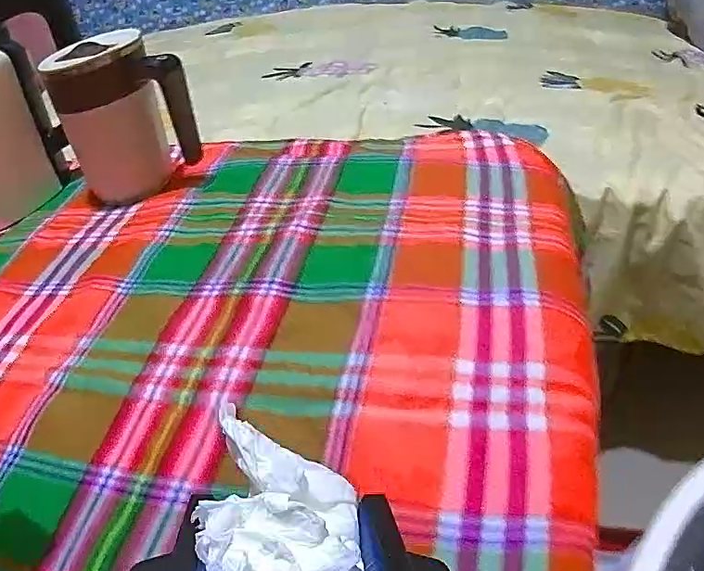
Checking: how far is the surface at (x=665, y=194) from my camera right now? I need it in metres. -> 0.541
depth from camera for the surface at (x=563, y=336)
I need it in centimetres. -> 27.7
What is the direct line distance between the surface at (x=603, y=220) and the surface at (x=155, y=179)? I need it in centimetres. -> 43.5
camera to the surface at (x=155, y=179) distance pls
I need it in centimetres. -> 45.5
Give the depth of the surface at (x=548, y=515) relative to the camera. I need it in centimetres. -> 19.7
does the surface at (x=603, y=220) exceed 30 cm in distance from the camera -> Yes.
